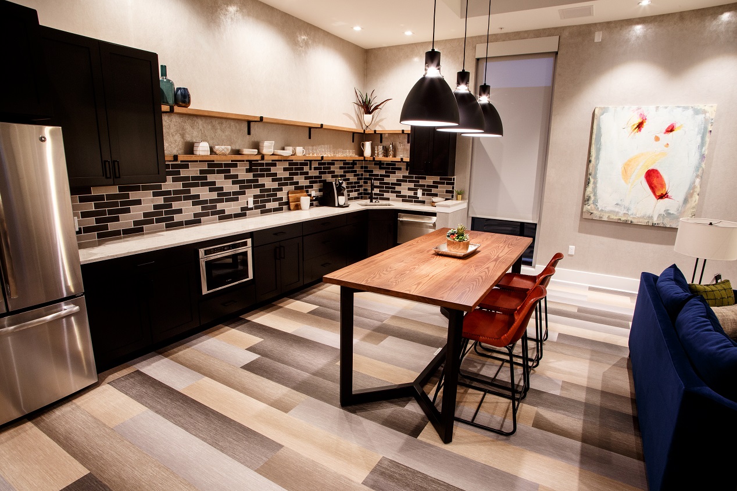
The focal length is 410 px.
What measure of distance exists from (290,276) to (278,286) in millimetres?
202

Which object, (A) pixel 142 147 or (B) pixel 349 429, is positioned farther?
(A) pixel 142 147

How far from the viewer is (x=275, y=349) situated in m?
3.43

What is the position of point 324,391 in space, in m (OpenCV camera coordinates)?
(-0.31, 1.02, 2.85)

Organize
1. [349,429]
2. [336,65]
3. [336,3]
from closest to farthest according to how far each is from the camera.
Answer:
1. [349,429]
2. [336,3]
3. [336,65]

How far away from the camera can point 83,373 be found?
108 inches

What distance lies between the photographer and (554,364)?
10.7ft

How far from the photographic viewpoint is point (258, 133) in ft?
15.1

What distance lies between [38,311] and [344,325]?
1.87 m

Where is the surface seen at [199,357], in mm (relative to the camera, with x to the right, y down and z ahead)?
(-1361, 900, 3277)

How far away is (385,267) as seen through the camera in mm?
2795

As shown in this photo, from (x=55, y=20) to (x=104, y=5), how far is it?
1.31ft

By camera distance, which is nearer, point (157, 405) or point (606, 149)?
point (157, 405)

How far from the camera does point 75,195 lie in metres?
3.09

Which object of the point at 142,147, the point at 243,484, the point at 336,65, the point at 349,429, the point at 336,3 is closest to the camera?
the point at 243,484

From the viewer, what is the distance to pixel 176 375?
9.84ft

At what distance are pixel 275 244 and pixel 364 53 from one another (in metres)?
3.67

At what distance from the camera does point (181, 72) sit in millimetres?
3701

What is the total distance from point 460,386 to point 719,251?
221 centimetres

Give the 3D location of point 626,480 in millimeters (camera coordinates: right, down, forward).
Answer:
(1337, 1218, 2104)

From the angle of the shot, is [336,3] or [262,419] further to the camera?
[336,3]

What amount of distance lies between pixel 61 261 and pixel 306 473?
1.98 metres

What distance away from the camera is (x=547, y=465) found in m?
2.19
